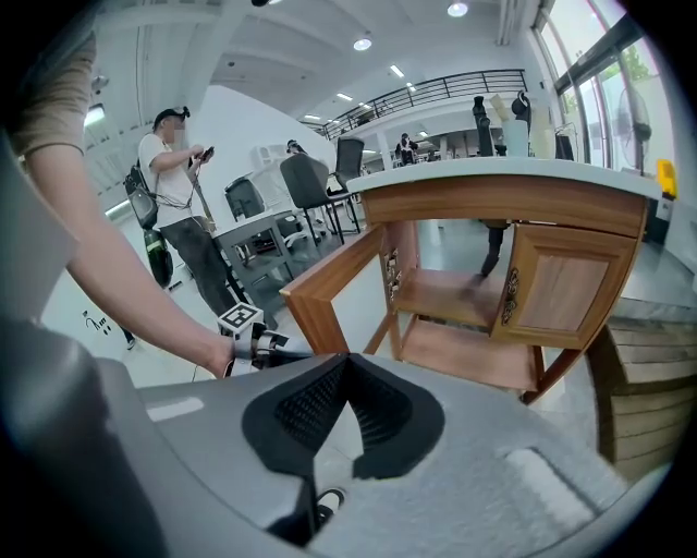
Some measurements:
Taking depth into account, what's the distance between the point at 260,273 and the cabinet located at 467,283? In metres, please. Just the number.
1.03
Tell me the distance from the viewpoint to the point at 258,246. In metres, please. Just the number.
1.86
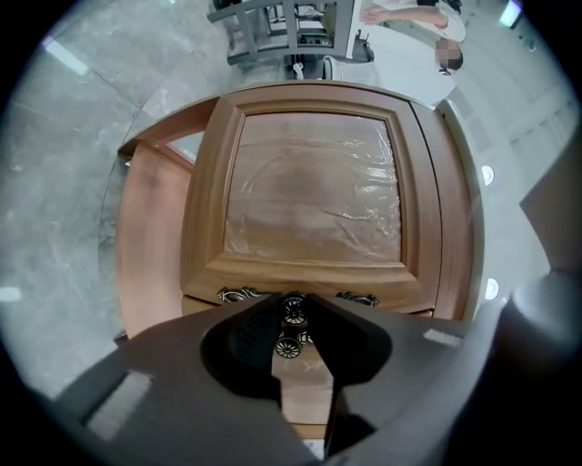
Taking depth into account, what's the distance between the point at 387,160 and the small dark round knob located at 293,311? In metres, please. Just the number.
0.18
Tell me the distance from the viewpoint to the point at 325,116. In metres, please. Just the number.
0.13
